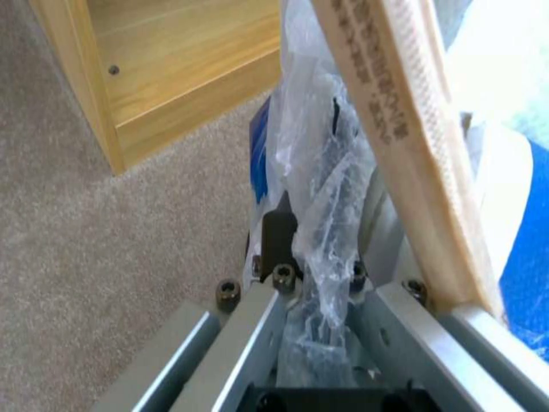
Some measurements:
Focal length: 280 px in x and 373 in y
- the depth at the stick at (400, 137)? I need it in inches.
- The depth is 2.4in.
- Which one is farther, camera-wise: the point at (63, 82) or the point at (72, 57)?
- The point at (63, 82) lies farther out.
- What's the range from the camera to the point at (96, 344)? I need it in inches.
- 14.4in or so.
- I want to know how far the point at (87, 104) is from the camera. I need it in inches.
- I'd estimate 15.6in.
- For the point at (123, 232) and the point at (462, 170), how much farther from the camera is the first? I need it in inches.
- My estimate is 14.1in.
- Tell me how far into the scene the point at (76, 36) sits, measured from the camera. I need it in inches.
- Looks like 11.4in.
